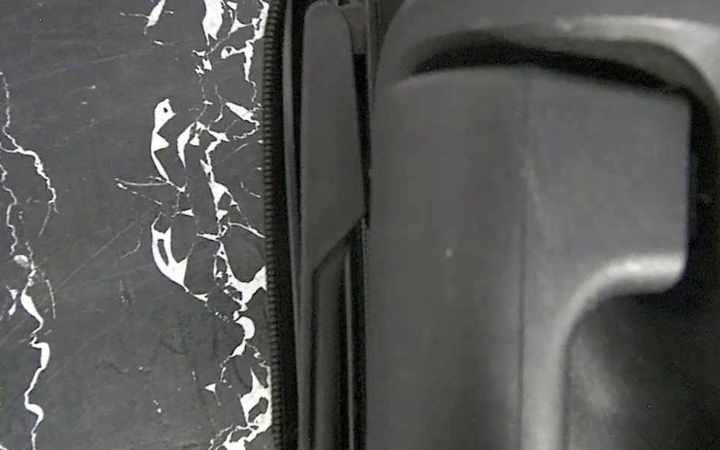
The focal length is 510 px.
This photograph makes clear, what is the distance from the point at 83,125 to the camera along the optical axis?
24.7 centimetres

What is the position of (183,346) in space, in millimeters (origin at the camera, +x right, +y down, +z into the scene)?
(-75, 50, 249)

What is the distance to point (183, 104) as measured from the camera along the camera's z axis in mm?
251

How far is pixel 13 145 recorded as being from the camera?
0.244 meters

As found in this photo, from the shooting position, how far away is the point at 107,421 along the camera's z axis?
245 millimetres

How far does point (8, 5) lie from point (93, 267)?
0.354 ft

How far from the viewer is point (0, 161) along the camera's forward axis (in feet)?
0.799

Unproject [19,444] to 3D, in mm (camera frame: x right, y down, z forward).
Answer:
(-134, 83, 242)

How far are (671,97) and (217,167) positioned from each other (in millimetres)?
218

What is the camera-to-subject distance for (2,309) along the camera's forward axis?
0.243 metres

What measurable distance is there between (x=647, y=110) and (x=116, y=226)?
0.234 metres

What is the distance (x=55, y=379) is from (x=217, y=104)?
12.8cm

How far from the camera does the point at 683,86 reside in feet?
0.193

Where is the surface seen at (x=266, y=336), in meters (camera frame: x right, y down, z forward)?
(-0.040, 0.048, 0.252)

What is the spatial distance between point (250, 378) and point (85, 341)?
0.068 m

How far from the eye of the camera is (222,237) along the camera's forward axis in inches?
9.88

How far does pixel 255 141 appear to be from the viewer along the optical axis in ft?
0.831

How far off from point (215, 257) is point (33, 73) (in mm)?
102
